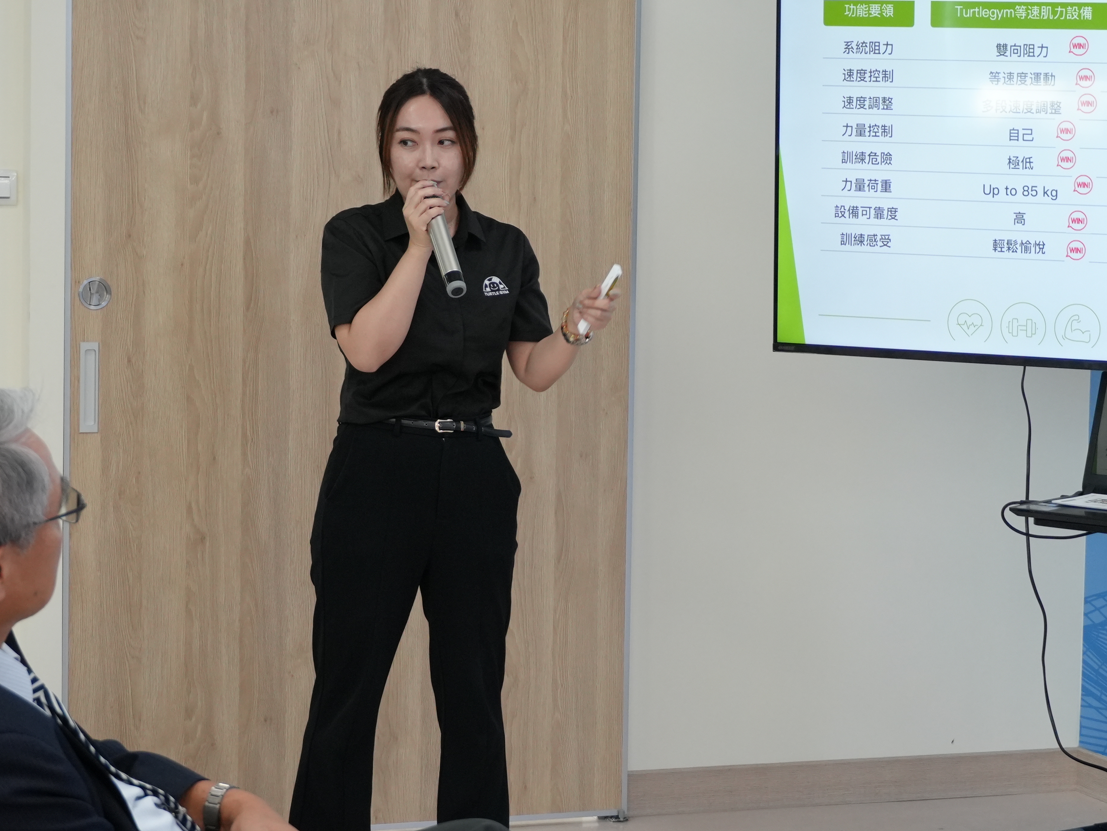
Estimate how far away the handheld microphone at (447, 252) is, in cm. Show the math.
Opposite edges: (434, 218), (460, 297)
Real span across the line of sight ≈ 14.1 cm
Apparent span = √((460 − 434)² + (297 − 218)²) = 83 px
Focal length ≈ 3630 px
Depth = focal length × real span ÷ apparent span = 3630 × 14.1 ÷ 83 = 616.7 cm
